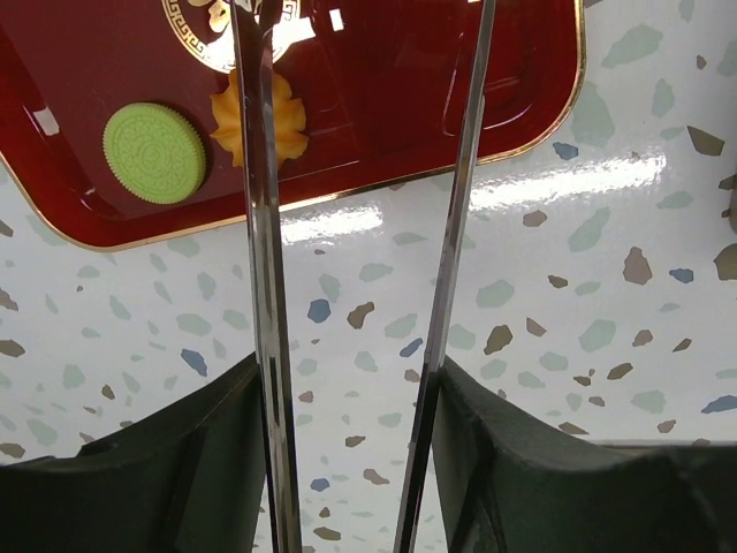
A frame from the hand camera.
If the round green cookie at x=154, y=150 were moved slightly leftward in the frame, would it get farther from the flower-shaped orange cookie at x=290, y=120 in the image? Yes.
If the gripper moves right in the camera's view, relative to the round green cookie at x=154, y=150 is it heading toward it or away from it? Away from it.
